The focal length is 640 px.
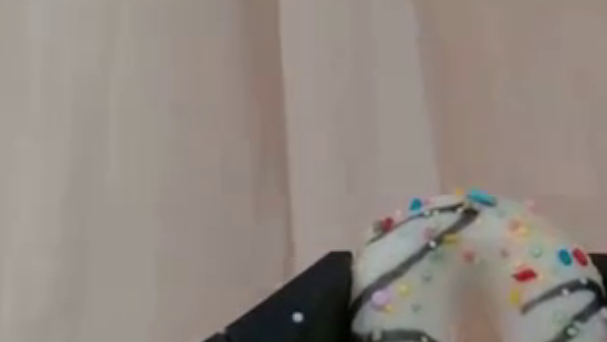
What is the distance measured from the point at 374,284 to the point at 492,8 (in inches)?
5.46

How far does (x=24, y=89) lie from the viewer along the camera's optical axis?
0.231m

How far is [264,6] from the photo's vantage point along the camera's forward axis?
0.727ft

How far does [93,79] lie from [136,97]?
0.058 ft

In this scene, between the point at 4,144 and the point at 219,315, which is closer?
the point at 219,315

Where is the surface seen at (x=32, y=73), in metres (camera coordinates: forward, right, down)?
(0.233, -0.090, -0.033)

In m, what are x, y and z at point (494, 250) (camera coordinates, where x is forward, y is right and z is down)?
(0.091, 0.028, 0.012)

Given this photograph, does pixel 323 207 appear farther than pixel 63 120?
No

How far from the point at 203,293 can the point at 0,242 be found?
6.8 centimetres

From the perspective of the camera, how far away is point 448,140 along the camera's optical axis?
190 millimetres

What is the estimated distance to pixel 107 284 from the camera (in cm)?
19.9

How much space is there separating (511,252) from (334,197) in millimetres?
104

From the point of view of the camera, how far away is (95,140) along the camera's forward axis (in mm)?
218

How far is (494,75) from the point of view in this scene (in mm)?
194

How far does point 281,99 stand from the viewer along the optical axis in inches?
8.18

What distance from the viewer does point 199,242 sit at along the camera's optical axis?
19.7 cm

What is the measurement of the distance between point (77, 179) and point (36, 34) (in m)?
0.060

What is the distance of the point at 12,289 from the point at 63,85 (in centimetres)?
6.8

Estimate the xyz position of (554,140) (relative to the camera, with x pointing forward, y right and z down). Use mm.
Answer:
(182, 75, -9)

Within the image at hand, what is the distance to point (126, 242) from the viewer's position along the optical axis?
20.2cm

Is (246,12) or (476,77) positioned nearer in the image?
(476,77)
